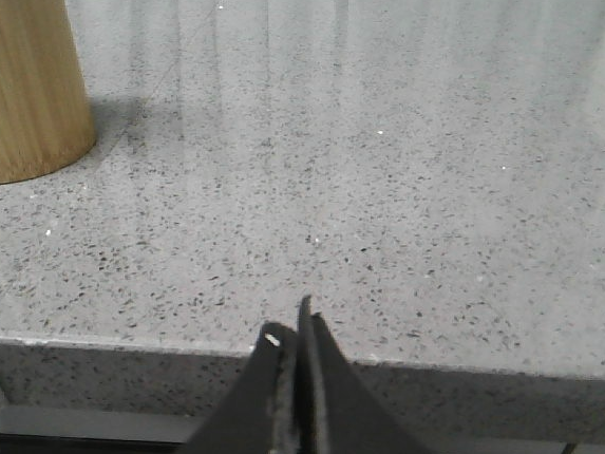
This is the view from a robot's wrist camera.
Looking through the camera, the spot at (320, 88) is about 0.355 m away.
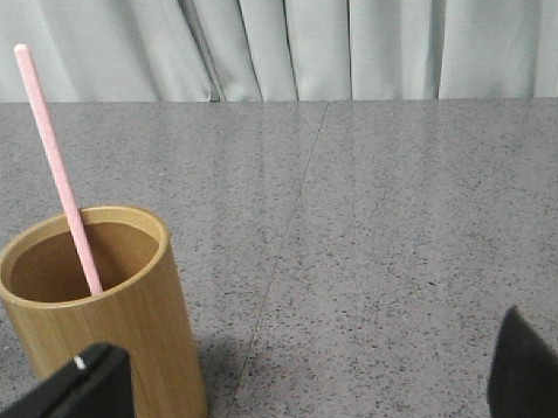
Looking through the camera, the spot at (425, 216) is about 0.506 m away.
